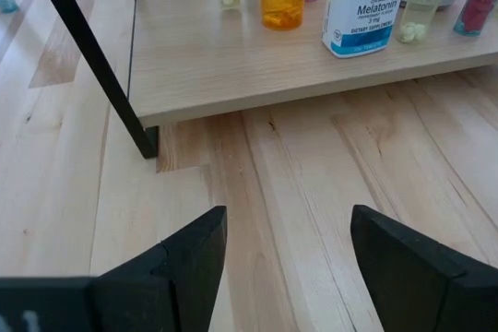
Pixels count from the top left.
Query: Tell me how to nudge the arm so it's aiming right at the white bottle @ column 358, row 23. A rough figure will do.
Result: right 0.06 metres and up 0.08 metres
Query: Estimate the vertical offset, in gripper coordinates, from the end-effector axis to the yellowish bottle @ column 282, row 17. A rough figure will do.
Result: up 0.09 metres
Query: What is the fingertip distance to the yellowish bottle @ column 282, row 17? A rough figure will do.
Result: 0.22 metres
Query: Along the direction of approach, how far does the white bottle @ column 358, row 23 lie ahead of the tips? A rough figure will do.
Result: 0.15 metres
